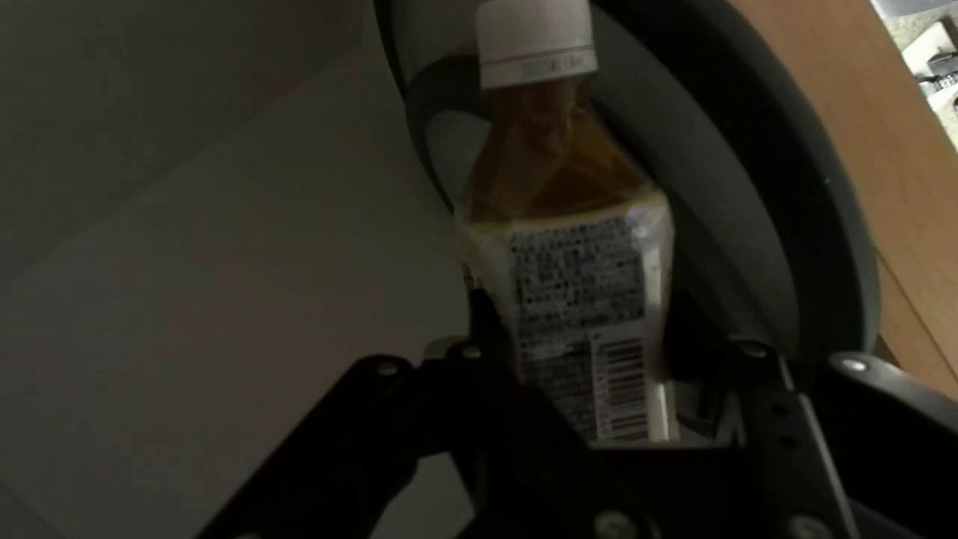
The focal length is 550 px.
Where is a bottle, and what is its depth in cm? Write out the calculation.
Position in the image: (563, 218)
Edges: (456, 223), (671, 219)
Apparent size = sqrt((671 - 456)^2 + (223 - 219)^2) = 215 px
Actual size ≈ 5.8 cm
Depth = focal length * actual size / apparent size = 550 * 5.8 / 215 = 14.8 cm
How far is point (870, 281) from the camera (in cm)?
16.3
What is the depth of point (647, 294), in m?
0.15
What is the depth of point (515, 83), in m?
0.14
